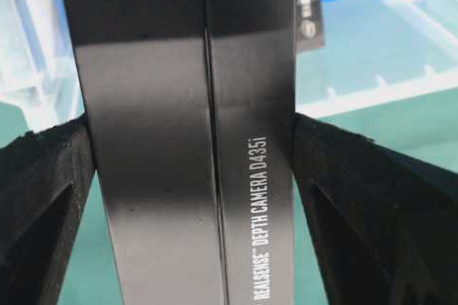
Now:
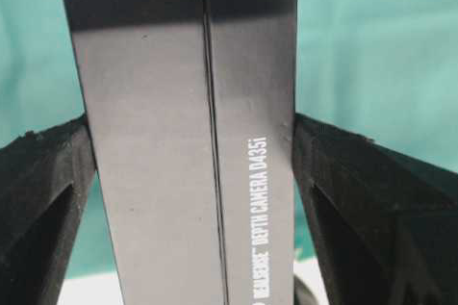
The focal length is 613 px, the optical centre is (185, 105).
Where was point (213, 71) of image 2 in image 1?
moved
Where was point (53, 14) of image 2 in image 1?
hidden
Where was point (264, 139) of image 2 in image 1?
moved
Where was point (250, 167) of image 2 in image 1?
moved
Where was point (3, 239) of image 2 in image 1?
on the gripper
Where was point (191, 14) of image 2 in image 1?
moved
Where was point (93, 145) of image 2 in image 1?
moved
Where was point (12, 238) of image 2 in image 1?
on the gripper
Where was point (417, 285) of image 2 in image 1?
on the gripper
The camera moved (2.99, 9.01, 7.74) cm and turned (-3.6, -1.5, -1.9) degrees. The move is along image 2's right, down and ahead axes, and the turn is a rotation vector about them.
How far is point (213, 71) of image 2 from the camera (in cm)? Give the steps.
Match in image 1: it moved, so can't triangulate
Depth by eye: about 14.3 cm
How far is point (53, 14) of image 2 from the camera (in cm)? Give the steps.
Match in image 1: hidden, so can't triangulate
Depth by eye: about 46.1 cm
